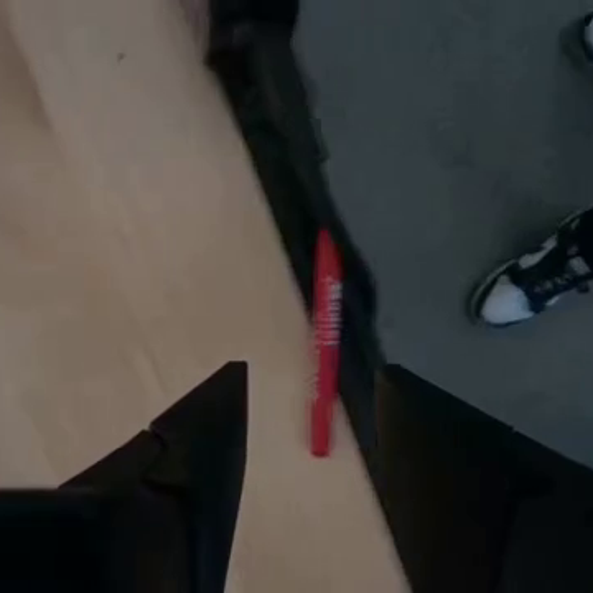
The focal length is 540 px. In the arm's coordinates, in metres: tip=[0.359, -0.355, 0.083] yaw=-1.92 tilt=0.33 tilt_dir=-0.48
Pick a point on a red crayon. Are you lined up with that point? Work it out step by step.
Red crayon: at (322, 336)
Going straight down, the gripper lands at: (289, 349)
Gap right in the image ≈ 0.011 m
Gap up in the image ≈ 0.004 m
Image right, in the arm's axes = (cos(yaw), sin(yaw)) = (cos(-1.92), sin(-1.92)) = (-0.342, -0.940)
Image up, in the arm's axes = (-sin(yaw), cos(yaw)) = (0.940, -0.342)
Move = gap right × image right + gap up × image up = 0.011 × (-0.342, -0.940) + 0.004 × (0.940, -0.342) = (0.000, -0.012) m
New position = tip + move = (0.359, -0.355) + (0.000, -0.012) = (0.359, -0.367) m
Length of the move = √(0.000² + (-0.012)²) = 0.012 m
Lined up (within 0.02 m)? 0.012 < 0.02, so yes
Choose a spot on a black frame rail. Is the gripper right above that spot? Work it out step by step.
Black frame rail: at (285, 149)
Going straight down, the gripper lands at: (289, 349)
Gap right in the image ≈ -0.002 m
Gap up in the image ≈ 0.070 m
Image right, in the arm's axes = (cos(yaw), sin(yaw)) = (cos(-1.92), sin(-1.92)) = (-0.342, -0.940)
Image up, in the arm's axes = (-sin(yaw), cos(yaw)) = (0.940, -0.342)
Move = gap right × image right + gap up × image up = -0.002 × (-0.342, -0.940) + 0.070 × (0.940, -0.342) = (0.066, -0.022) m
New position = tip + move = (0.359, -0.355) + (0.066, -0.022) = (0.425, -0.377) m
Length of the move = √(0.066² + (-0.022)²) = 0.070 m
Lined up (within 0.02 m)? 0.070 ≥ 0.02, so no
